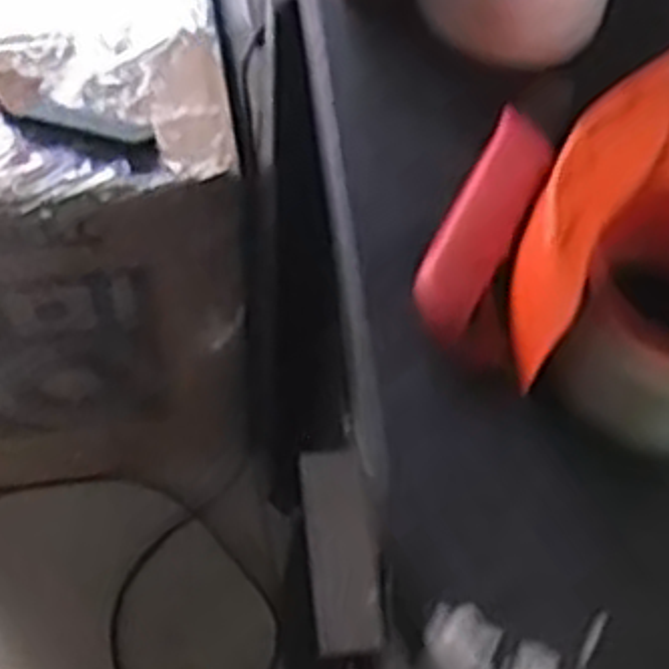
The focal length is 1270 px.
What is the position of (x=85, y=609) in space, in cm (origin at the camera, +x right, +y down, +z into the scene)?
(-27.4, 30.4, 142.6)

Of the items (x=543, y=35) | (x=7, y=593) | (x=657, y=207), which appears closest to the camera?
(x=657, y=207)

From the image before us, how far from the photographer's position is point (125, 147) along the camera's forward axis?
1.065 m

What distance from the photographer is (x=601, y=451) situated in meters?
0.466

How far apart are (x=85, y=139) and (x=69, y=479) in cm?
52.9

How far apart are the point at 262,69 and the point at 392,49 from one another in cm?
36.1

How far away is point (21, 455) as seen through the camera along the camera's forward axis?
4.647 ft

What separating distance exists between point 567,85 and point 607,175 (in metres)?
0.115

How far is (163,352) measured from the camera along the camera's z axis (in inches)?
49.46

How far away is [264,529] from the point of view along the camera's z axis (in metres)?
1.465

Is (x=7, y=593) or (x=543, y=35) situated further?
(x=7, y=593)

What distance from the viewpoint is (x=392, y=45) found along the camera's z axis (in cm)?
57.4

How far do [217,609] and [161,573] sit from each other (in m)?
0.080

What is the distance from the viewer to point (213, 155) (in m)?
1.074

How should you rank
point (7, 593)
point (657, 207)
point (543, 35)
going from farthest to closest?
point (7, 593) → point (543, 35) → point (657, 207)

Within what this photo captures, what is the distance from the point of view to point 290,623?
1406 millimetres

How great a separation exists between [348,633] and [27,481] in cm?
68.4

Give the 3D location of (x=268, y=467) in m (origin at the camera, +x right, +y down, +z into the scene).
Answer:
(-0.076, 0.154, 1.487)

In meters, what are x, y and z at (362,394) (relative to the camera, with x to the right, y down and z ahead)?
(0.011, 0.023, 0.488)

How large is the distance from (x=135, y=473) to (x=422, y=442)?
105.1 centimetres

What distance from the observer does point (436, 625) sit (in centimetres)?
43.4
